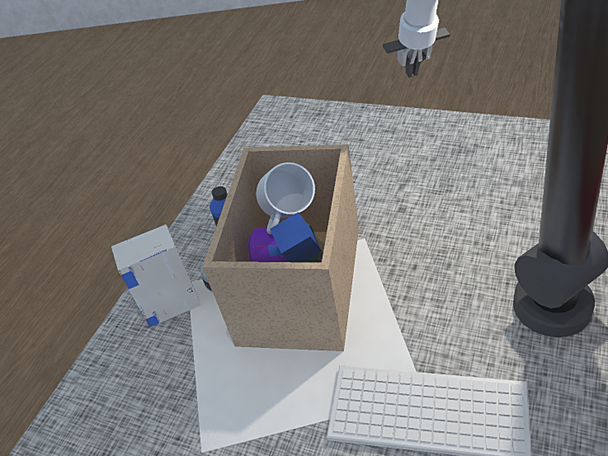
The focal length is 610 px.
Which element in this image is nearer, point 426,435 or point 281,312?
point 426,435

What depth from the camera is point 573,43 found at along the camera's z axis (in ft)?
2.347

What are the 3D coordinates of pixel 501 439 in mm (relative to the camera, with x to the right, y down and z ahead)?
(292, 312, 905)

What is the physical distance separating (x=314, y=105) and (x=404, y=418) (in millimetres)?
923

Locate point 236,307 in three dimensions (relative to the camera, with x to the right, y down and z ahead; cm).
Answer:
(-11.3, 13.4, 102.4)

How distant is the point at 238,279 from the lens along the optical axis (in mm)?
967

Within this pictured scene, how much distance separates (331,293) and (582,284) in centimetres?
39.0

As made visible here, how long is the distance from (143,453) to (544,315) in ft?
2.289

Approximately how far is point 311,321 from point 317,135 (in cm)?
63.8

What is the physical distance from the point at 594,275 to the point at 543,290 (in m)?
0.081

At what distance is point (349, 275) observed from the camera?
1136 millimetres

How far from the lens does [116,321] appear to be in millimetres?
1200

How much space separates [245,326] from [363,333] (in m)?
0.210

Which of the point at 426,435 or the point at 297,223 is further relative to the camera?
the point at 297,223

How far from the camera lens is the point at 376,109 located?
1.569 m

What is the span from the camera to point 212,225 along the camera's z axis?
1.353m

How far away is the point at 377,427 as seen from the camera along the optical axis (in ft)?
3.096

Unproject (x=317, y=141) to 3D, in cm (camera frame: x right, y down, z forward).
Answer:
(3.2, -21.3, 151.2)

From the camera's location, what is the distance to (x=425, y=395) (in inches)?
38.18

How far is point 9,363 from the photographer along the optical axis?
2287 millimetres
